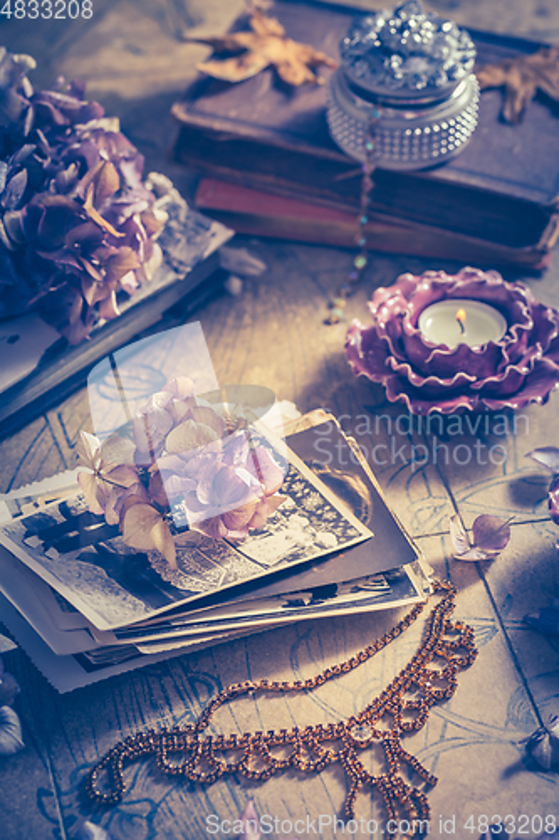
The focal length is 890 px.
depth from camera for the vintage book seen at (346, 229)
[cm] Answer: around 46.3 cm
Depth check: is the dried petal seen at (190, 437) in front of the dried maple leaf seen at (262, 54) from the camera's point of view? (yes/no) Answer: yes
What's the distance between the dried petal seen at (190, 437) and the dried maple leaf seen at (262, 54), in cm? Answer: around 24.5 cm
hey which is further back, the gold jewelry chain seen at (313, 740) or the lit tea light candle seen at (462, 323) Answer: the lit tea light candle
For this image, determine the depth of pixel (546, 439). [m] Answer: around 0.401 m
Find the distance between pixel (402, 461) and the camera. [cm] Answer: around 39.7 cm
